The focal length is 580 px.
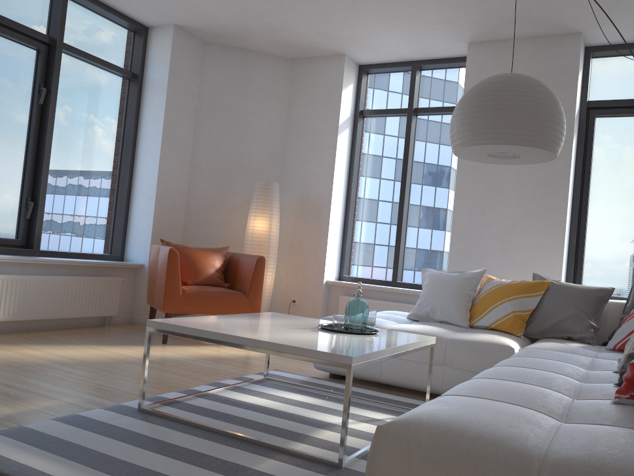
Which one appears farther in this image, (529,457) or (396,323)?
(396,323)

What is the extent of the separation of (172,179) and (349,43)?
2257 millimetres

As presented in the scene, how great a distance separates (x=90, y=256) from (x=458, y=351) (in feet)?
12.0

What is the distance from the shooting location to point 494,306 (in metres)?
4.01

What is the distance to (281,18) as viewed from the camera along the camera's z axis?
212 inches

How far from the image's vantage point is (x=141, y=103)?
19.5 feet

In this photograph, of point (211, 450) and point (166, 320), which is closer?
point (211, 450)

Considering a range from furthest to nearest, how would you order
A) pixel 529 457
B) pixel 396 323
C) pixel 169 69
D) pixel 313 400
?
pixel 169 69, pixel 396 323, pixel 313 400, pixel 529 457

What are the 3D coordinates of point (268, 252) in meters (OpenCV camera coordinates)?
(-0.49, 0.15, 5.84)

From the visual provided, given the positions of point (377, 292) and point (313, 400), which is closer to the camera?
point (313, 400)

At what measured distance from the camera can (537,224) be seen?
5098 mm

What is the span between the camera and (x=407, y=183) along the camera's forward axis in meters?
6.12

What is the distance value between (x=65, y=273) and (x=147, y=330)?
2.68m

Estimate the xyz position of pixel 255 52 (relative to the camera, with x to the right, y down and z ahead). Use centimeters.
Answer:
(-67, -202, 636)

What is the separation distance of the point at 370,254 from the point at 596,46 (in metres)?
2.95

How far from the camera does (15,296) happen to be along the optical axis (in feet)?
15.0

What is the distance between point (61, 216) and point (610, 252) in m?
5.02

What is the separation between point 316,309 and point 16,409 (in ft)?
12.1

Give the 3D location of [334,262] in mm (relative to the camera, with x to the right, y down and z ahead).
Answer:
(187, 265, 6254)

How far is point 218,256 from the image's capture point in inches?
213

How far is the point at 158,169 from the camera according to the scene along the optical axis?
18.9 feet

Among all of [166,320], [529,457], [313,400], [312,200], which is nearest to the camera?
[529,457]

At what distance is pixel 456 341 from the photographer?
355 centimetres
